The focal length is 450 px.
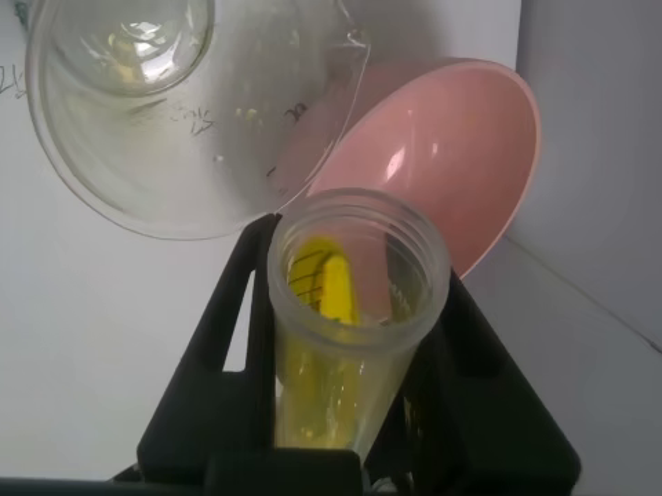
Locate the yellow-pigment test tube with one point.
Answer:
(344, 310)

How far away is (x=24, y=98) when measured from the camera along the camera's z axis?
0.557 feet

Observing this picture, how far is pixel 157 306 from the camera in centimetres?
26.9

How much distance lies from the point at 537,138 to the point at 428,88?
62 millimetres

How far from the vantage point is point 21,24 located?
156 millimetres

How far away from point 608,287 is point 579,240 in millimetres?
42

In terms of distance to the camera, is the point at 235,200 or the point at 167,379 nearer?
the point at 235,200

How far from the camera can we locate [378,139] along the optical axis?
0.262 meters

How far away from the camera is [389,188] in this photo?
0.287 metres

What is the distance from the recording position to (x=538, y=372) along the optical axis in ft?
1.416

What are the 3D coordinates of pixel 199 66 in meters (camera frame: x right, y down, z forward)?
(-0.060, -0.082, 0.198)

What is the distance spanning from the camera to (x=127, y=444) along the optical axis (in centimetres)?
33.6

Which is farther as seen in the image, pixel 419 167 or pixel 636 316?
pixel 636 316

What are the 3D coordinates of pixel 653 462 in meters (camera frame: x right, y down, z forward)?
(0.246, 0.165, 0.359)

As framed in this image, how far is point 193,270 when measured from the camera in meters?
0.268

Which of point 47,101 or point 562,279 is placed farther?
point 562,279

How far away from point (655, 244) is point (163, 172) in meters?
0.301

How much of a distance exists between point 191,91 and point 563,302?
357mm
